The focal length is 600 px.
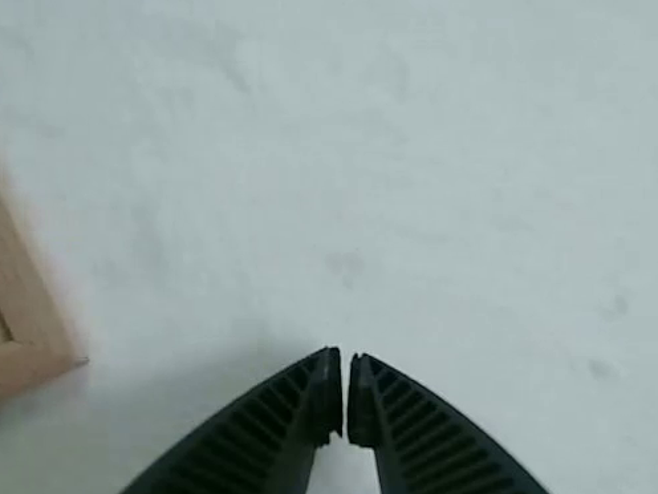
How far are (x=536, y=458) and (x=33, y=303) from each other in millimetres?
133

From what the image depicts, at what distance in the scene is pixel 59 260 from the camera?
0.148 meters

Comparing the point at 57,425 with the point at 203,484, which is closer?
the point at 203,484

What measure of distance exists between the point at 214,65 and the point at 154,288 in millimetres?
58

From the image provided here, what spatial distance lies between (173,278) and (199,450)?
6.4 cm

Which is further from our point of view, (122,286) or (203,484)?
(122,286)

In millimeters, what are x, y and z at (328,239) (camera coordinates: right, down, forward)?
(0, -2, 157)

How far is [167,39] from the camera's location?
0.157 meters

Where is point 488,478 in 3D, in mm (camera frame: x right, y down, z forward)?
(24, 35, 88)

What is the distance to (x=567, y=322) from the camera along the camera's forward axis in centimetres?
16.6

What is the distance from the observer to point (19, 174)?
0.149m

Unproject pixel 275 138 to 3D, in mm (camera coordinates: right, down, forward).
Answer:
(-14, -28, 158)

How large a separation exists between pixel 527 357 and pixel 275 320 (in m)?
0.071

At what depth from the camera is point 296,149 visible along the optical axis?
0.520 feet

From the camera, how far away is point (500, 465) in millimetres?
90

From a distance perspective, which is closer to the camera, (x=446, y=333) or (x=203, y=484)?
(x=203, y=484)

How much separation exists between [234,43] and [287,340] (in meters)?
0.077

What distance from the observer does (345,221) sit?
0.159 m

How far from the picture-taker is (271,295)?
0.154m

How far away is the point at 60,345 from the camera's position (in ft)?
0.460

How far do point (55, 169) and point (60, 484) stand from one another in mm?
74
